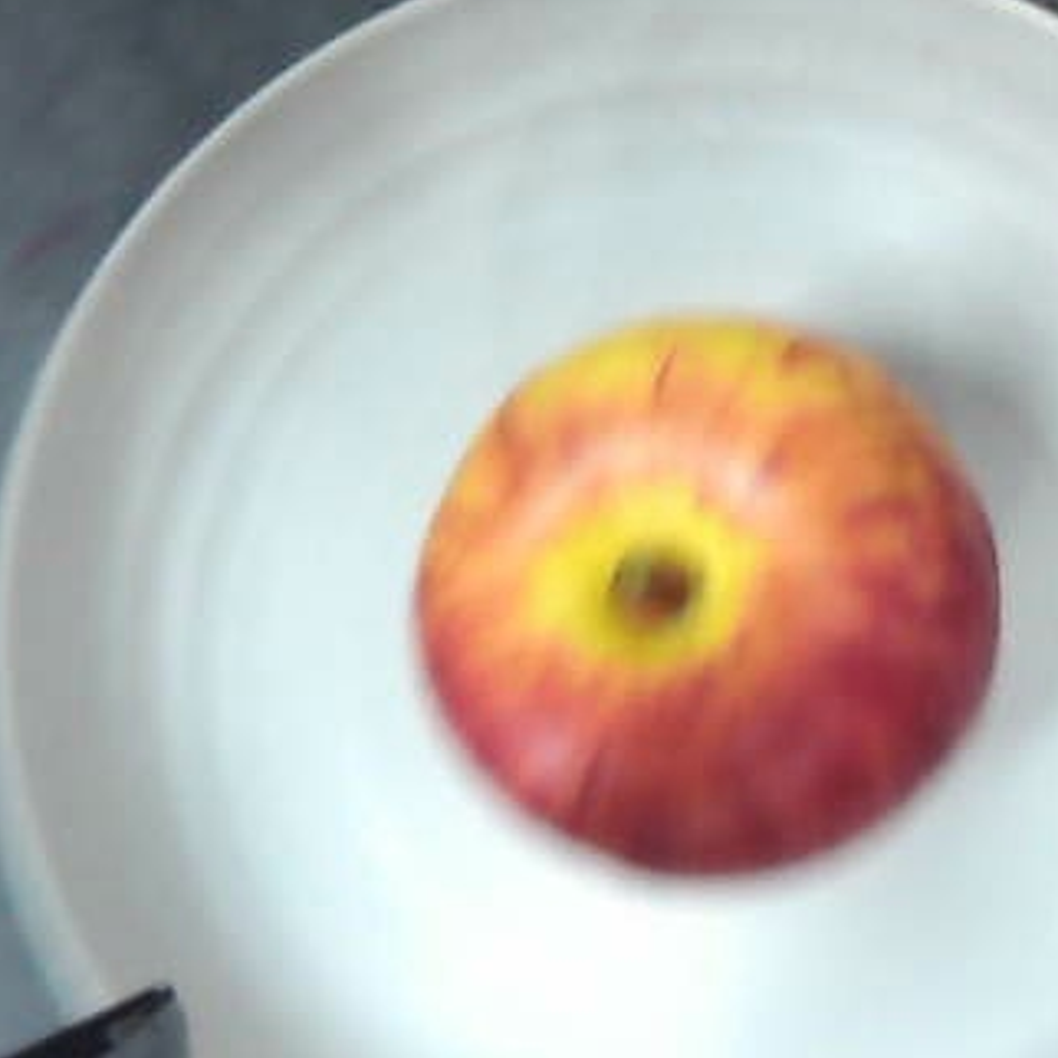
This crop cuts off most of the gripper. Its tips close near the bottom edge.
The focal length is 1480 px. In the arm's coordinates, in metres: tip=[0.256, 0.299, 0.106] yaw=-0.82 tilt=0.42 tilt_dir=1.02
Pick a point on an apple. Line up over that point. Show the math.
Apple: pixel (711, 596)
Where the gripper would land: (796, 937)
Gap right in the picture ≈ -0.006 m
Gap up in the picture ≈ 0.042 m
Picture right, in the arm's axes = (cos(yaw), sin(yaw)) = (cos(-0.82), sin(-0.82)) = (0.682, -0.731)
Picture up, in the arm's axes = (-sin(yaw), cos(yaw)) = (0.731, 0.682)
Move = gap right * picture right + gap up * picture up = -0.006 * (0.682, -0.731) + 0.042 * (0.731, 0.682) = (0.027, 0.033) m
Target = tip + move = (0.256, 0.299) + (0.027, 0.033) = (0.283, 0.332) m
Length of the move = sqrt(0.027^2 + 0.033^2) = 0.043 m
Already lined up (within 0.02 m)? 0.043 >= 0.02, so no
